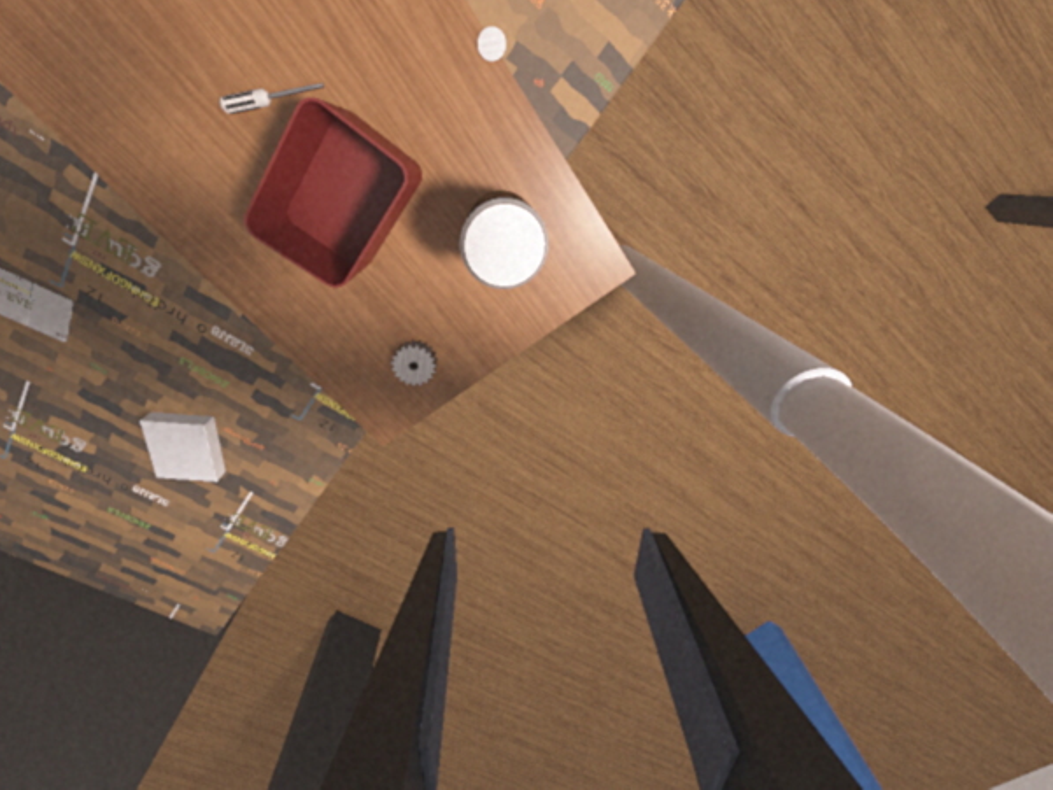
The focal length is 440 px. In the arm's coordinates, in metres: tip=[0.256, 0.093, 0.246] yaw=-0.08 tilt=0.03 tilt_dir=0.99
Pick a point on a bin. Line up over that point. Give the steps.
Bin: pixel (332, 193)
Going straight down, the gripper lands at: (506, 271)
Gap right in the image ≈ -0.163 m
Gap up in the image ≈ 0.050 m
Image right, in the arm's axes = (cos(yaw), sin(yaw)) = (cos(-0.08), sin(-0.08)) = (0.997, -0.080)
Image up, in the arm's axes = (-sin(yaw), cos(yaw)) = (0.080, 0.997)
Move = gap right · image right + gap up · image up = -0.163 · (0.997, -0.080) + 0.050 · (0.080, 0.997) = (-0.159, 0.063) m
Goal = tip + move = (0.256, 0.093) + (-0.159, 0.063) = (0.097, 0.156) m
Distance to move = √((-0.159)² + 0.063²) = 0.171 m
Lined up before the move (within 0.02 m)? 0.171 ≥ 0.02, so no
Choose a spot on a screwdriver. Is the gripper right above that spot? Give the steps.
Screwdriver: pixel (260, 98)
Going straight down, the gripper lands at: (506, 271)
Gap right in the image ≈ -0.209 m
Gap up in the image ≈ 0.127 m
Image right, in the arm's axes = (cos(yaw), sin(yaw)) = (cos(-0.08), sin(-0.08)) = (0.997, -0.080)
Image up, in the arm's axes = (-sin(yaw), cos(yaw)) = (0.080, 0.997)
Move = gap right · image right + gap up · image up = -0.209 · (0.997, -0.080) + 0.127 · (0.080, 0.997) = (-0.198, 0.143) m
Goal = tip + move = (0.256, 0.093) + (-0.198, 0.143) = (0.058, 0.236) m
Distance to move = √((-0.198)² + 0.143²) = 0.244 m
Lined up (within 0.02 m)? 0.244 ≥ 0.02, so no
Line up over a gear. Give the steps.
Gear: pixel (416, 368)
Going straight down, the gripper lands at: (506, 271)
Gap right in the image ≈ -0.096 m
Gap up in the image ≈ -0.130 m
Image right, in the arm's axes = (cos(yaw), sin(yaw)) = (cos(-0.08), sin(-0.08)) = (0.997, -0.080)
Image up, in the arm's axes = (-sin(yaw), cos(yaw)) = (0.080, 0.997)
Move = gap right · image right + gap up · image up = -0.096 · (0.997, -0.080) + (-0.130) · (0.080, 0.997) = (-0.106, -0.122) m
Goal = tip + move = (0.256, 0.093) + (-0.106, -0.122) = (0.150, -0.029) m
Distance to move = √((-0.106)² + (-0.122)²) = 0.162 m
Lined up before the move (within 0.02 m)? 0.162 ≥ 0.02, so no
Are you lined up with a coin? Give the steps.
Coin: pixel (491, 44)
Going straight down, the gripper lands at: (506, 271)
Gap right in the image ≈ -0.009 m
Gap up in the image ≈ 0.165 m
Image right, in the arm's axes = (cos(yaw), sin(yaw)) = (cos(-0.08), sin(-0.08)) = (0.997, -0.080)
Image up, in the arm's axes = (-sin(yaw), cos(yaw)) = (0.080, 0.997)
Move = gap right · image right + gap up · image up = -0.009 · (0.997, -0.080) + 0.165 · (0.080, 0.997) = (0.004, 0.165) m
Goal = tip + move = (0.256, 0.093) + (0.004, 0.165) = (0.260, 0.258) m
Distance to move = √(0.004² + 0.165²) = 0.165 m
Lined up (within 0.02 m)? 0.165 ≥ 0.02, so no
